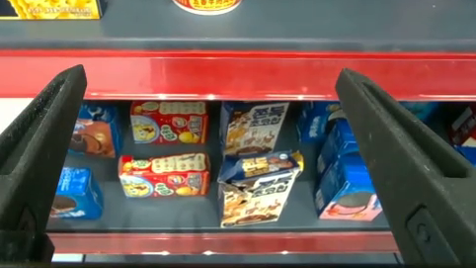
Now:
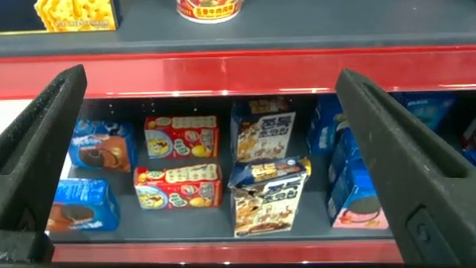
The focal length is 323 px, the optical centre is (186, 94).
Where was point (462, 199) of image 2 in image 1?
on the gripper
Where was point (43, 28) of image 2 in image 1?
[14, 14]
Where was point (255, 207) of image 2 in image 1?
[243, 200]
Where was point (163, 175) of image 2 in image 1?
[149, 165]
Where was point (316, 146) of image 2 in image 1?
[306, 135]
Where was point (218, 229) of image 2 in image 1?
[204, 219]
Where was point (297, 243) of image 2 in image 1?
[283, 234]
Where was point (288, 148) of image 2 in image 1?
[279, 137]
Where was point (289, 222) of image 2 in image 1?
[277, 213]
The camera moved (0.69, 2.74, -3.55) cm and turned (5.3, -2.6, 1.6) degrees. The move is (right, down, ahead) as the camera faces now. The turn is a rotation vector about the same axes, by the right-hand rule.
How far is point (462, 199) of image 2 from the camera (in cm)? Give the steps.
In image 1: it moves with the camera, so can't triangulate
Depth ≈ 7.2 cm
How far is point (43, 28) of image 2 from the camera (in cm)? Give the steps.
In image 1: (14, 14)
Lens distortion: small
Corrected for the turn = (14, 14) rotated by (-5.3, 2.6, -1.6) degrees = (34, 51)
Parallax in y = 51 - 28 = 23 px
Pixels from centre = 51 - 94 = -43 px
Depth = (focal length × move down - pixels from centre × move ahead) / parallax = (323 × 2.74 - (-43) × (-3.55)) / 23 = (885.02 - 152.65) / 23 = 732.37 / 23 = 31.8 cm
